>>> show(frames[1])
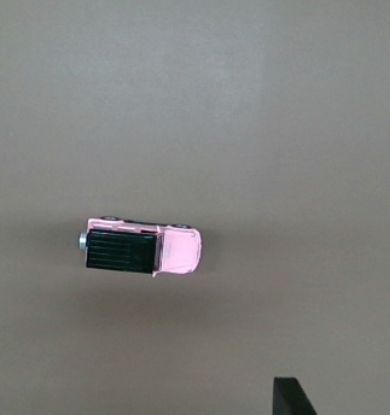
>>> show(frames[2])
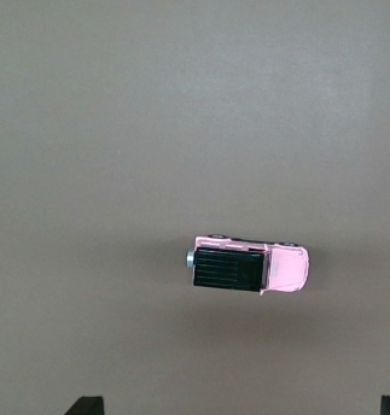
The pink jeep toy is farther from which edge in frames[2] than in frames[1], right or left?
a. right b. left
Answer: b
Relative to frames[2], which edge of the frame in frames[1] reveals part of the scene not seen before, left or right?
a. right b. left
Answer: a
